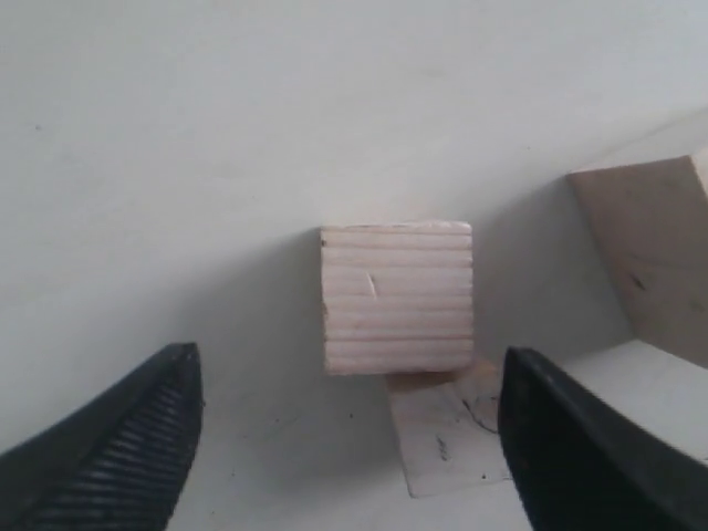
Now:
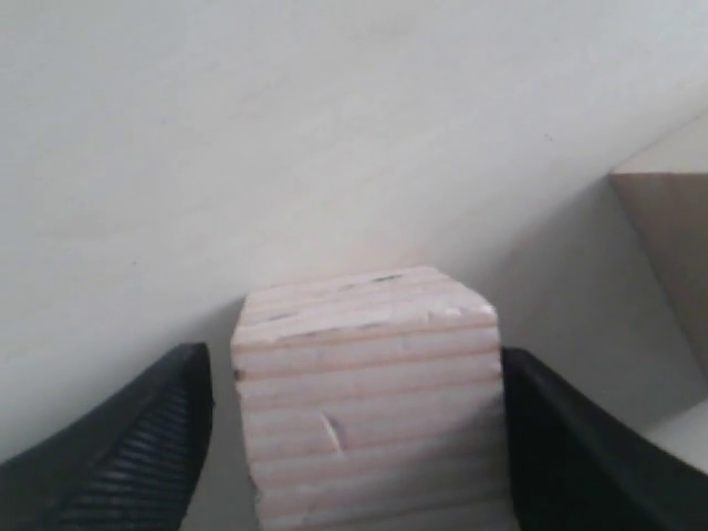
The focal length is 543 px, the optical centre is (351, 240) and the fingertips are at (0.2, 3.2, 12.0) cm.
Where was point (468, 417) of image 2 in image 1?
[451, 287]
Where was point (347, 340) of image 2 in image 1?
[386, 232]
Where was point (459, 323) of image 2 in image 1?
[449, 231]
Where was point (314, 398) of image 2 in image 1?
[364, 263]
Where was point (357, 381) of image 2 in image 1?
[389, 256]
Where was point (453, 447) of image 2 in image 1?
[441, 303]
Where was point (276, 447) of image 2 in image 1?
[340, 288]
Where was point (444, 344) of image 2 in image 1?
[440, 242]
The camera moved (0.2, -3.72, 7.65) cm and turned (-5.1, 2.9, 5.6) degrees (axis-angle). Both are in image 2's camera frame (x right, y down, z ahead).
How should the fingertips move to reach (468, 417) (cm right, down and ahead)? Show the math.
Match in image 1: (451, 287)
Lens distortion: small
Corrected for the turn = (451, 287) rotated by (5.1, -2.9, -5.6) degrees = (424, 230)
Disparity in y = 230 - 417 = -187 px
Pixels from centre = 230 - 240 = -10 px
Depth = (focal length × move down - pixels from centre × move ahead) / disparity = (543 × (-3.72) - (-10) × 7.65) / (-187) = (-2019.96 - (-76.5)) / (-187) = -1943.46 / (-187) = 10.4 cm
Right of the camera = (x - centre x) × depth / focal length = (468 - 351) × 10.4 / 543 = 2.2 cm
Down from the camera = (y - centre y) × depth / focal length = (417 - 240) × 10.4 / 543 = 3.4 cm
Offset = (right, down, depth) - fingertips = (2.2, 3.4, 10.4) - (0.2, 3.2, 12.0) = (2.0, 0.2, -1.6) cm
Between the fingers? maybe
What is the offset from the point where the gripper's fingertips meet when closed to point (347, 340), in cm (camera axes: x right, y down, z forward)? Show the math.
Match in image 1: (386, 232)
Lens distortion: small
Corrected for the turn = (386, 232) rotated by (5.1, -2.9, -5.6) degrees = (355, 182)
Disparity in y = 182 - 340 = -158 px
Pixels from centre = 182 - 240 = -58 px
Depth = (focal length × move down - pixels from centre × move ahead) / disparity = (543 × (-3.72) - (-58) × 7.65) / (-158) = (-2019.96 - (-443.7)) / (-158) = -1576.26 / (-158) = 10.0 cm
Right of the camera = (x - centre x) × depth / focal length = (347 - 351) × 10.0 / 543 = -0.1 cm
Down from the camera = (y - centre y) × depth / focal length = (340 - 240) × 10.0 / 543 = 1.8 cm
Offset = (right, down, depth) - fingertips = (-0.1, 1.8, 10.0) - (0.2, 3.2, 12.0) = (-0.3, -1.4, -2.0) cm
Between the fingers? no
